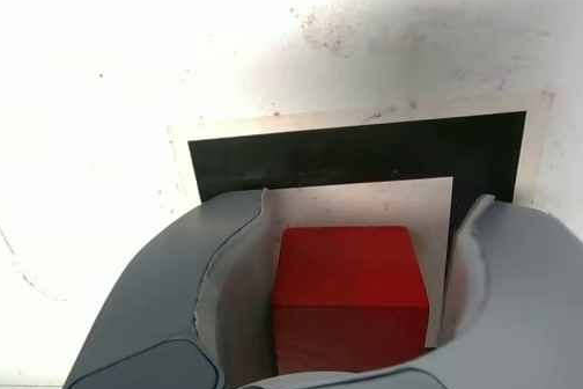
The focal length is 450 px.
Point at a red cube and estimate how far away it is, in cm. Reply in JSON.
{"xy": [352, 310], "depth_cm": 11.7}
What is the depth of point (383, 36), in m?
0.119
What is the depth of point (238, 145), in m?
0.139
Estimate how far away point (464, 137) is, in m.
0.130
